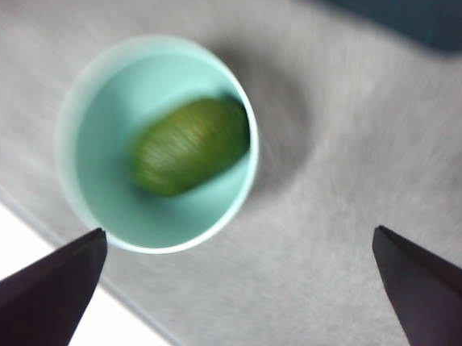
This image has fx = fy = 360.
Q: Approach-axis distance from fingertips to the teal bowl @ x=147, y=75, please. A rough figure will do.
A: ~5 in
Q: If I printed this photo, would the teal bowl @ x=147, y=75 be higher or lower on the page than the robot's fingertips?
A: Higher
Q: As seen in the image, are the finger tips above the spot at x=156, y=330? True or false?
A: True
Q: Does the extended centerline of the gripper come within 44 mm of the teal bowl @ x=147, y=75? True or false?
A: False
